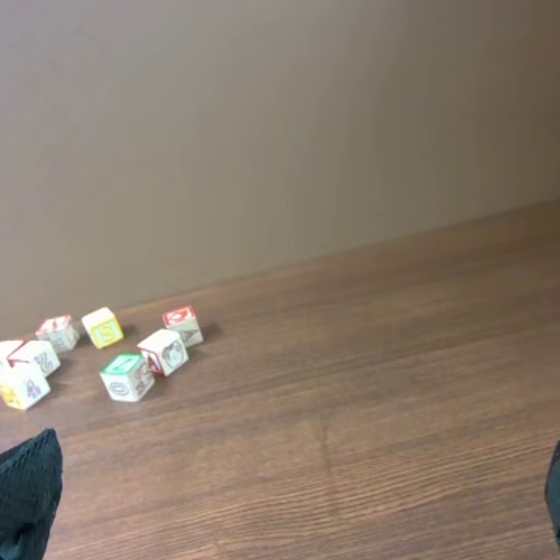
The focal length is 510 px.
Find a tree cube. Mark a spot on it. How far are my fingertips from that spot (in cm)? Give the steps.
Where the fingertips would meet: at (303, 463), depth ≈ 9.5 cm
Tree cube: at (128, 380), depth ≈ 43.0 cm
Ahead = object depth − fingertip depth = 43.0 − 9.5 = 33.5 cm
Right of the fingertips ≈ -15.0 cm
Down from the fingertips ≈ 5.2 cm
Straight-line distance = √(ahead² + right² + down²) = √(33.5² + (-15.0)² + 5.2²) = 37.1 cm
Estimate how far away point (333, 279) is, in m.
0.575
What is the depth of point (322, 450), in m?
0.345
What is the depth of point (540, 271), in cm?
50.1
